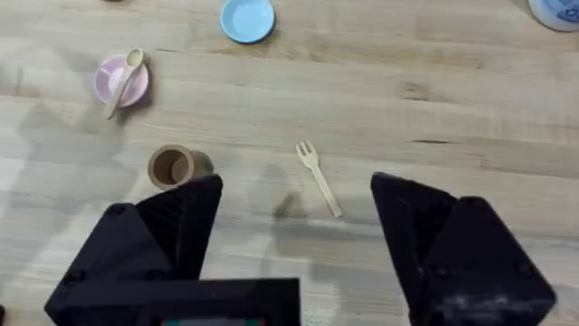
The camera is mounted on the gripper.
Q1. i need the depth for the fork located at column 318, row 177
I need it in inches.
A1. Approximately 18 inches

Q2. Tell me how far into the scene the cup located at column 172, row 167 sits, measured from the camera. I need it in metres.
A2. Approximately 0.43 metres

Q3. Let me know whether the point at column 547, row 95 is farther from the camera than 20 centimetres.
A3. Yes

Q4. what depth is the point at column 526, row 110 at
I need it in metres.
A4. Approximately 0.46 metres

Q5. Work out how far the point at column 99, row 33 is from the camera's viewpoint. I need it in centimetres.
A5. Approximately 50 centimetres

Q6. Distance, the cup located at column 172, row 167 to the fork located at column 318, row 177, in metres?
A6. Approximately 0.19 metres

